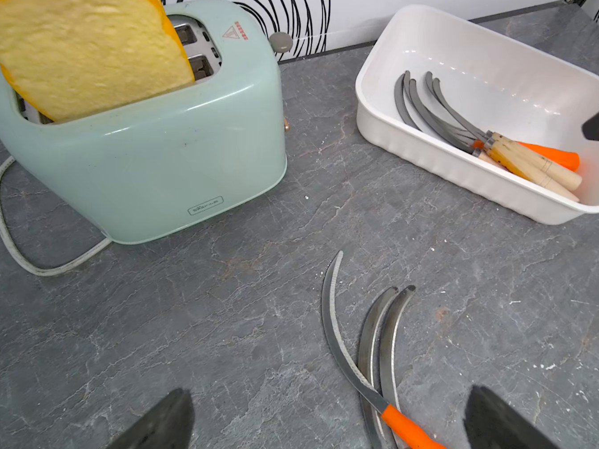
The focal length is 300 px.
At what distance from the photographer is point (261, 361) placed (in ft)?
1.05

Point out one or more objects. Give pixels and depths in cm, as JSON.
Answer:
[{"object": "loose sickles", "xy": [371, 375], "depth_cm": 30.8}]

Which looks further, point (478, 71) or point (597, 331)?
point (478, 71)

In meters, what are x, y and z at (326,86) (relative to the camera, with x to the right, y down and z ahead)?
(0.046, -0.208, 0.486)

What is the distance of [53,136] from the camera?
23.2 centimetres

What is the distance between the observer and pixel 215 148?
0.939 ft

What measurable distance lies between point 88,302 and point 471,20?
796 mm

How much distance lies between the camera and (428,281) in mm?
355

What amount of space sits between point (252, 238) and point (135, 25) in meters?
0.22

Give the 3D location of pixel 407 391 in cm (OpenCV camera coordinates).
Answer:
(11.6, 16.8, 30.8)

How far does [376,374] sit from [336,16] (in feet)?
1.72

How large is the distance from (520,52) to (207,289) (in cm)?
55.4

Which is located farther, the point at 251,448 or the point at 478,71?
the point at 478,71

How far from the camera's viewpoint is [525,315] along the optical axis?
339 millimetres

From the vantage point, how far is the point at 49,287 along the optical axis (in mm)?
353

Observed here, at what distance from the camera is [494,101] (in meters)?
0.47

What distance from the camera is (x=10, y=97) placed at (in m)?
0.24

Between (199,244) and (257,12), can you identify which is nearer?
(199,244)
